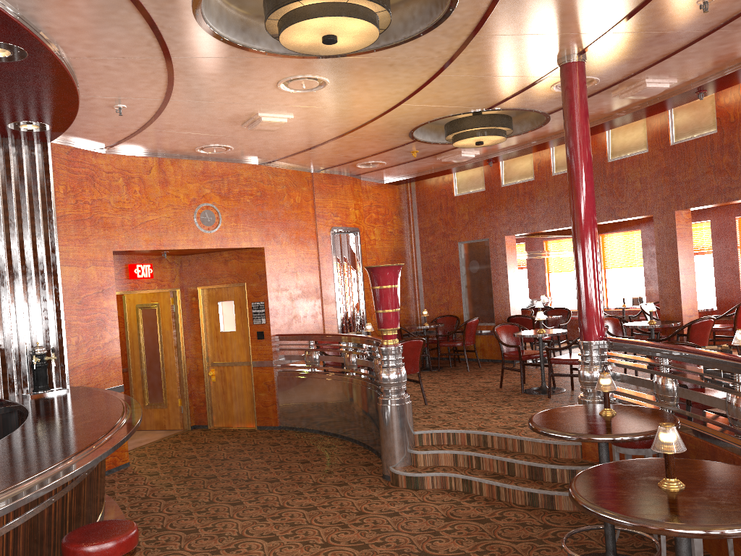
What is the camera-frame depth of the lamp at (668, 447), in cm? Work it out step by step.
Opposite edges: (664, 422), (677, 491)
Real size across the line of sight ≈ 28.3 cm
Size in the image = √((677 − 664)² + (491 − 422)²) = 70 px
Focal length ≈ 640 px
Depth = focal length × real size ÷ size in the image = 640 × 28.3 ÷ 70 = 258.7 cm
